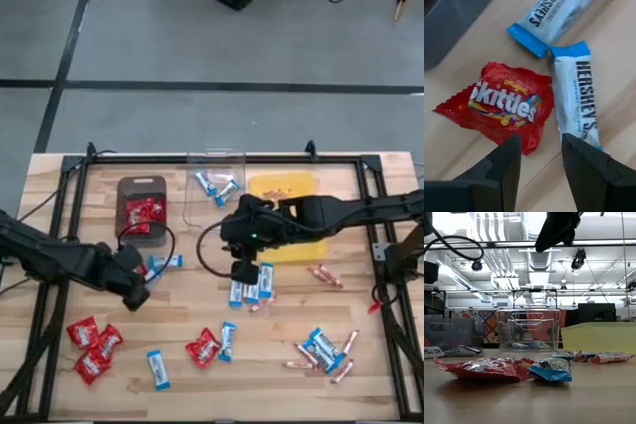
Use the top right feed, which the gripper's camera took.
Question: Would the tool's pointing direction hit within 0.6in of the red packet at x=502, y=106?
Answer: Nope.

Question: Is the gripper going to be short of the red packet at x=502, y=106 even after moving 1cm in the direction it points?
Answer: Yep.

